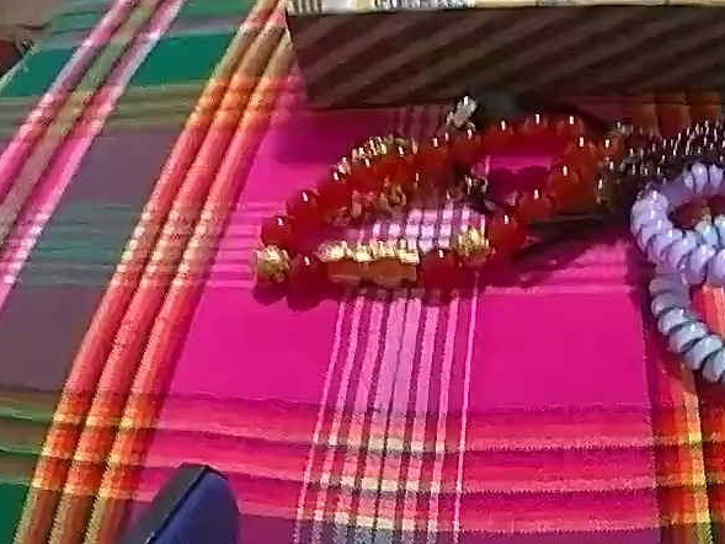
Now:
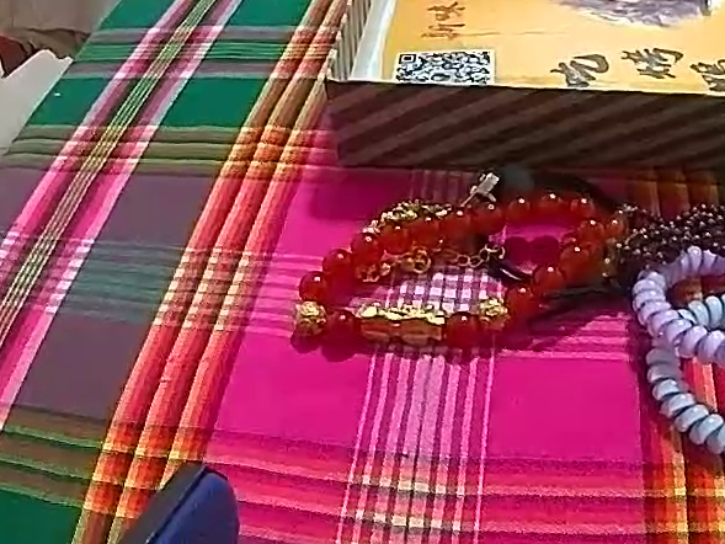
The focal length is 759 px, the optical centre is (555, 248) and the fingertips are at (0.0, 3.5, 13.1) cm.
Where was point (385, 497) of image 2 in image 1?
[354, 459]
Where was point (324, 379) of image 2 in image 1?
[288, 331]
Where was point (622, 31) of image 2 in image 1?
out of view
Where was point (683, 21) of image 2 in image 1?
out of view
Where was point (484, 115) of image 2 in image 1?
[461, 40]
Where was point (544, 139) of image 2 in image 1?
[528, 64]
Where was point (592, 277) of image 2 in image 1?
[585, 203]
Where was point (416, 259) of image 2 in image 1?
[389, 197]
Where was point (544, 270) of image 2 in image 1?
[529, 196]
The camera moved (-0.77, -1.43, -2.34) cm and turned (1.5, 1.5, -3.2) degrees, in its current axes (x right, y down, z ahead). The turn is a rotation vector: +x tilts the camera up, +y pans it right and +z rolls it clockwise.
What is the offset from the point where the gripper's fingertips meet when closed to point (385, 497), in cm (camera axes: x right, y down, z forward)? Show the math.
In image 1: (354, 459)
Lens distortion: noticeable, but triangulation still works here
With the camera's turn undone = (354, 459) rotated by (-1.5, -1.5, 3.2) degrees = (319, 470)
Disparity in x = 319 − 385 = -66 px
Pixels from centre = 319 − 555 = -236 px
Depth = (focal length × move right − pixels from centre × move ahead) ÷ disparity = (759 × (-0.77) − (-236) × (-2.34)) ÷ (-66) = (-584.43 − 552.24) ÷ (-66) = -1136.67 ÷ (-66) = 17.2 cm
Right of the camera ≈ -4.1 cm
Down from the camera ≈ 6.0 cm
From the fingertips = (right, down, depth) − fingertips = (-4.1, 6.0, 17.2) − (0.0, 3.5, 13.1) = (-4.1, 2.5, 4.1) cm
Would closing now pinch that exact spot? no
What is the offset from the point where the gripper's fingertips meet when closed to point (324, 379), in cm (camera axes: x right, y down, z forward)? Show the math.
In image 1: (288, 331)
Lens distortion: small
With the camera's turn undone = (288, 331) rotated by (-1.5, -1.5, 3.2) degrees = (260, 336)
Disparity in x = 260 − 324 = -64 px
Pixels from centre = 260 − 555 = -295 px
Depth = (focal length × move right − pixels from centre × move ahead) ÷ disparity = (759 × (-0.77) − (-295) × (-2.34)) ÷ (-64) = (-584.43 − 690.3) ÷ (-64) = -1274.73 ÷ (-64) = 19.9 cm
Right of the camera ≈ -6.3 cm
Down from the camera ≈ 3.6 cm
From the fingertips = (right, down, depth) − fingertips = (-6.3, 3.6, 19.9) − (0.0, 3.5, 13.1) = (-6.3, 0.1, 6.8) cm
Would closing now pinch that exact spot? no
